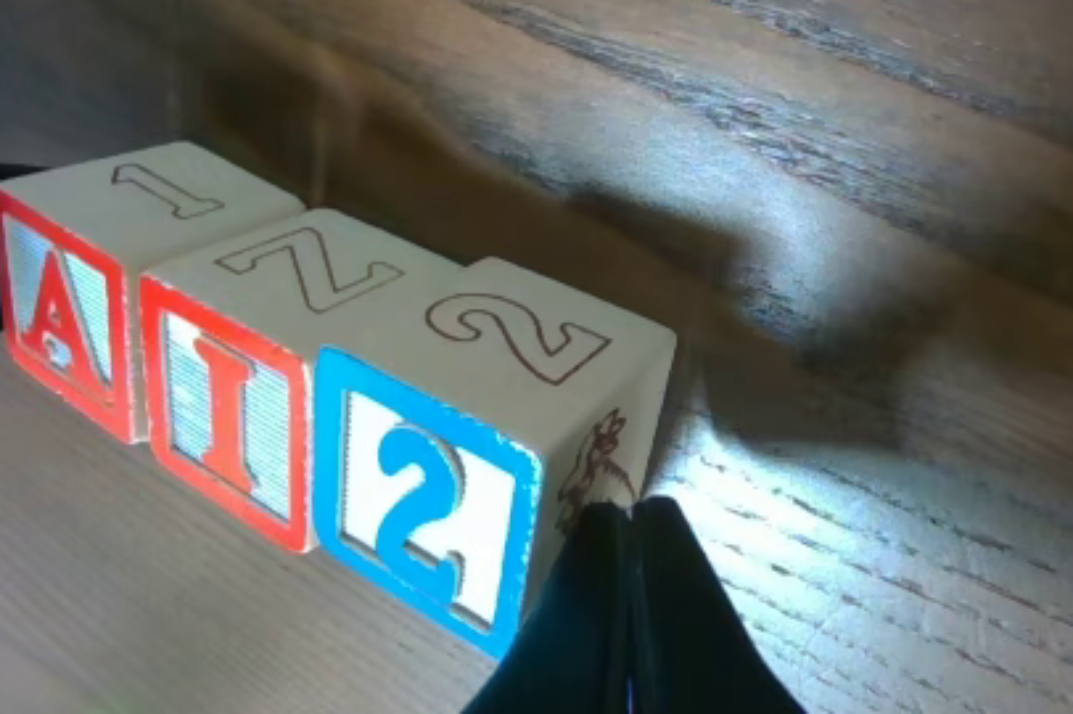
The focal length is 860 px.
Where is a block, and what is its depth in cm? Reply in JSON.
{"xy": [93, 218], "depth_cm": 11.3}
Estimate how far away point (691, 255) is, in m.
0.100
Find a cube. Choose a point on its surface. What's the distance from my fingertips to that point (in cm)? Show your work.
Where the fingertips would meet: at (616, 564), depth ≈ 9.5 cm
Cube: at (284, 292), depth ≈ 10.2 cm
Ahead = object depth − fingertip depth = 10.2 − 9.5 = 0.7 cm
Right of the fingertips ≈ -4.0 cm
Down from the fingertips ≈ -3.0 cm
Distance = √(ahead² + right² + down²) = √(0.7² + (-4.0)² + (-3.0)²) = 5.0 cm
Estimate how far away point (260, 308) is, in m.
0.098
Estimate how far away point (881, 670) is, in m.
0.105
